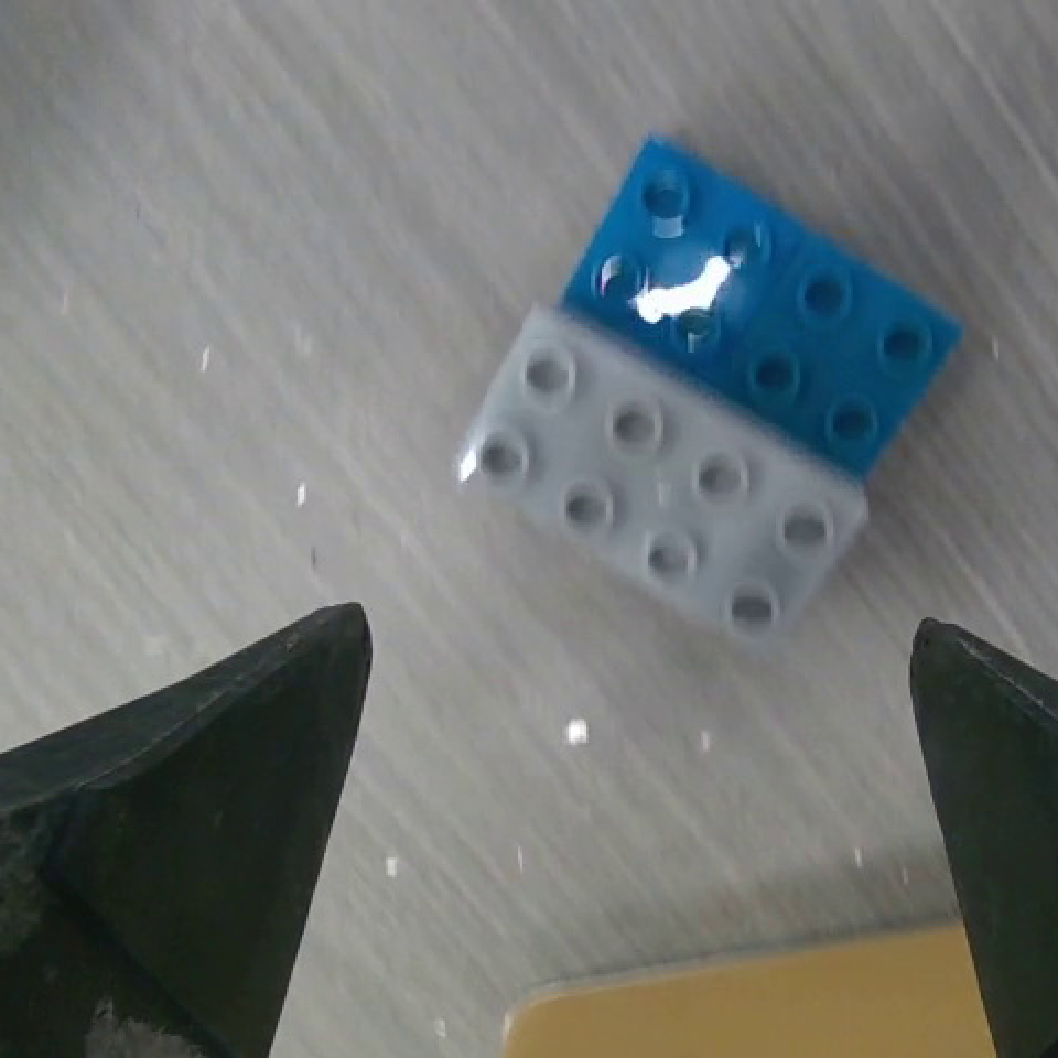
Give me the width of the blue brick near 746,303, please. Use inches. 1.3 in.
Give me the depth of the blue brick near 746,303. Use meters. 0.169 m.
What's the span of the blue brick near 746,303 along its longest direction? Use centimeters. 6.4 cm.
